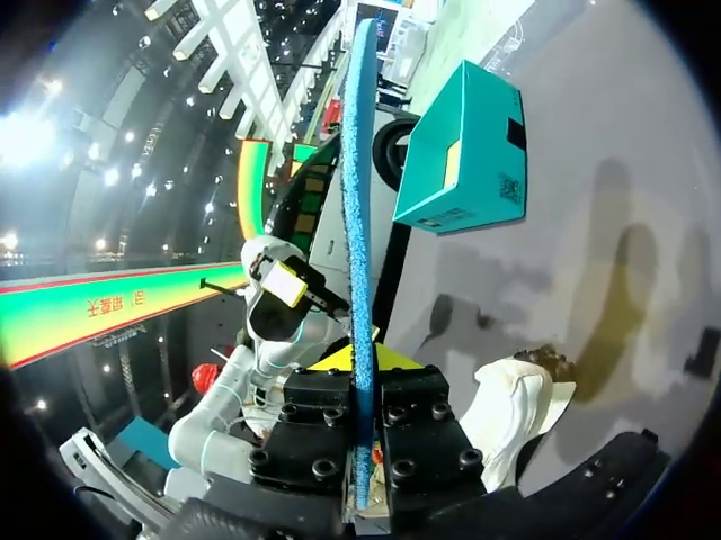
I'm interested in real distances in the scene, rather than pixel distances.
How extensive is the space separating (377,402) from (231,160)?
7.668m

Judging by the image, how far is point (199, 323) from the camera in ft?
18.781

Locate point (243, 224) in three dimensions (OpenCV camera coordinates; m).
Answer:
(-3.429, -0.987, 6.050)

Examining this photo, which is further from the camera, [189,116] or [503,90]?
[189,116]

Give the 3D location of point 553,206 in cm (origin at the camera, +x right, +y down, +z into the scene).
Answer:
(26.9, -7.6, 25.9)

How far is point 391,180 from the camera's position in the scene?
2.708 m

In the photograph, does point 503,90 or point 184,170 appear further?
point 184,170

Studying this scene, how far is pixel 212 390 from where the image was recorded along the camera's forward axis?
44.4 centimetres

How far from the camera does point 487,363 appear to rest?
1.091 ft

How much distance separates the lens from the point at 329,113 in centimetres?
631.2

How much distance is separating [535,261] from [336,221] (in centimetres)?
240.4

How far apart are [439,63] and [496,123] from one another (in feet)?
15.174

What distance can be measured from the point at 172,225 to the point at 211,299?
2.462m

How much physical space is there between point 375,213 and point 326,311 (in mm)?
2485

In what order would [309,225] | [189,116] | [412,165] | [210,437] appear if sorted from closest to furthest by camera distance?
[210,437], [412,165], [309,225], [189,116]

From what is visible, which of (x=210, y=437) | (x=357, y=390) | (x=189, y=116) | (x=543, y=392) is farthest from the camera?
(x=189, y=116)

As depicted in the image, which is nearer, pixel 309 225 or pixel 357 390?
pixel 357 390

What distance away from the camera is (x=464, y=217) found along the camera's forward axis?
0.433m

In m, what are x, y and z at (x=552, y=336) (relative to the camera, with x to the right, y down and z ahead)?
(0.234, 0.097, 0.220)

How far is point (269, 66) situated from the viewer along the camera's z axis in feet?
17.152

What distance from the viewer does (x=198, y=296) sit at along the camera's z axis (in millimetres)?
5756

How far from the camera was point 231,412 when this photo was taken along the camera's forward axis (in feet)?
1.401

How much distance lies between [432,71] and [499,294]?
515.9cm
